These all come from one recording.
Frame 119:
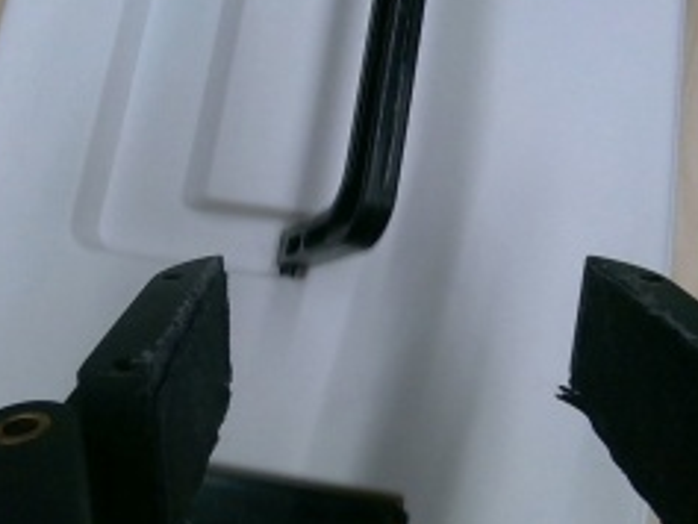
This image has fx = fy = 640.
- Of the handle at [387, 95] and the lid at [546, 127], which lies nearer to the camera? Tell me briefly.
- The closer one is the handle.
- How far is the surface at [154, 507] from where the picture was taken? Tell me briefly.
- The depth is 2.9 in.
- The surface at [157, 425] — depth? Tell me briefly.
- The camera is 2.8 in from the surface at [157, 425].
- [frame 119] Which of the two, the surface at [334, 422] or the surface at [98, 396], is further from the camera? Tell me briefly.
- The surface at [334, 422] is the more distant one.
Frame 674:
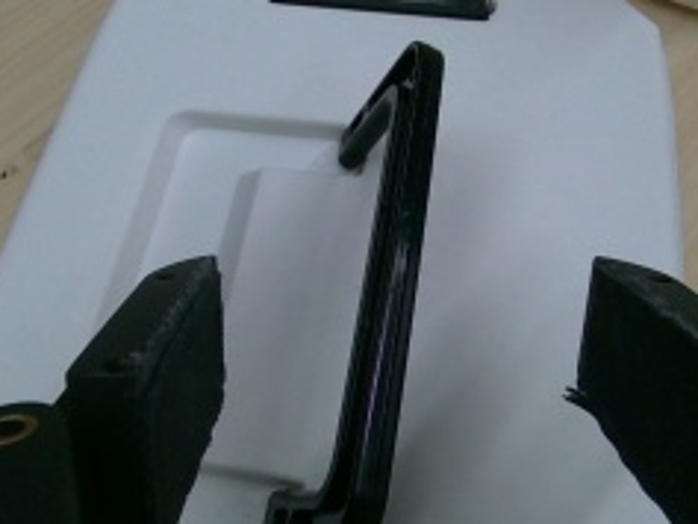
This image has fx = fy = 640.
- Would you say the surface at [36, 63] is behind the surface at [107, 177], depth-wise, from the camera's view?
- yes
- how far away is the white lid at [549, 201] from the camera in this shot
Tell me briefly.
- Close to 6.6 in.
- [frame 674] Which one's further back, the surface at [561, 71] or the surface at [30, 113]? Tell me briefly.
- The surface at [30, 113] is further away.
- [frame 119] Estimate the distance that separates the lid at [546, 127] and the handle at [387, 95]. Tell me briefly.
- I'd say 2.0 in.
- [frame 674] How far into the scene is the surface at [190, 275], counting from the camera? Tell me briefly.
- Its depth is about 3.6 in.
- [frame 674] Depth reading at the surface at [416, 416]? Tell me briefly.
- 5.9 in or so.
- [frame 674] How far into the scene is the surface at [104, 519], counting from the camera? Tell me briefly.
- Roughly 2.8 in from the viewpoint.
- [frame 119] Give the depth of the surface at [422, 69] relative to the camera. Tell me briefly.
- It's 6.2 in away.
